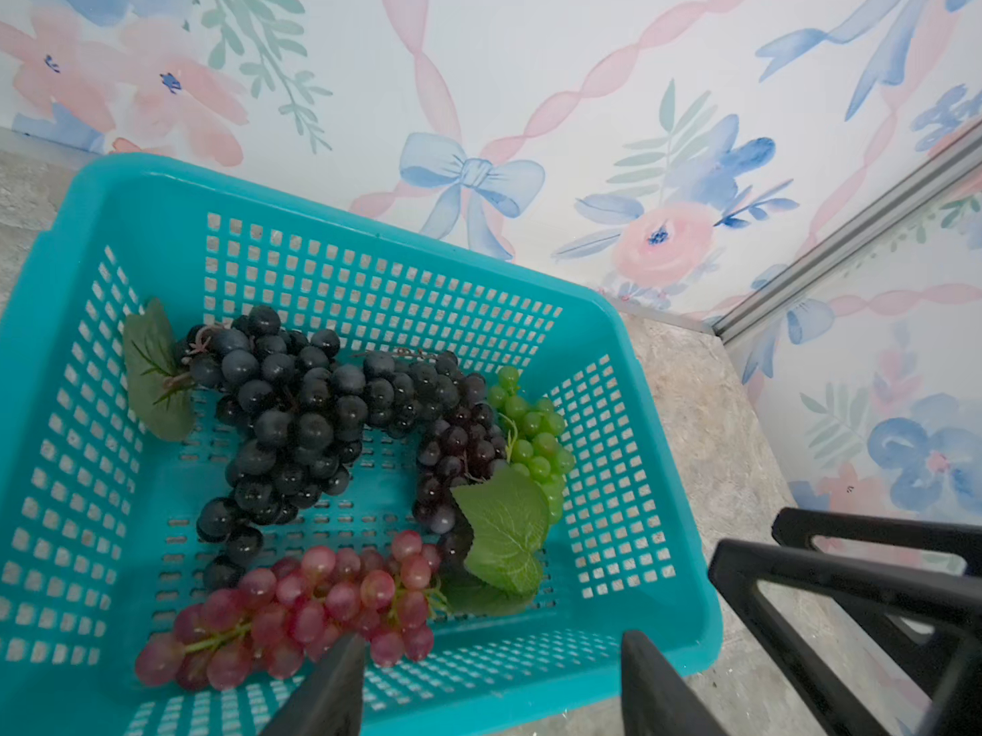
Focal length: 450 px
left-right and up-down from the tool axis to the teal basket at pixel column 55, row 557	0.170m to the left, 0.043m down
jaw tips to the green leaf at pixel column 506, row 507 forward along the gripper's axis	0.162m
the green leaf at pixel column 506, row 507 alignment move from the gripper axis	0.007m to the right, 0.101m down
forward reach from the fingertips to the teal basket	0.066m
